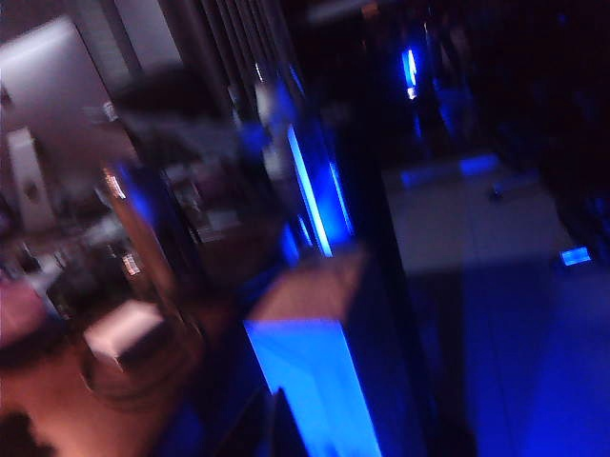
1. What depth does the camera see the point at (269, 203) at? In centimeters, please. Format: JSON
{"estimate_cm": 100.1}
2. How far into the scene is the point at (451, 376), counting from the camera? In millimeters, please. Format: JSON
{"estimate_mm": 1417}
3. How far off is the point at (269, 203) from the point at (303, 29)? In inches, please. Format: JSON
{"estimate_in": 79.9}
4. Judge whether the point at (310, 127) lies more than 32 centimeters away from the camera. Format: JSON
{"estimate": true}
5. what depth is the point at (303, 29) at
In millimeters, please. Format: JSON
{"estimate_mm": 2669}
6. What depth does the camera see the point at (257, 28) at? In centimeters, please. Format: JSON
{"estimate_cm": 248.9}
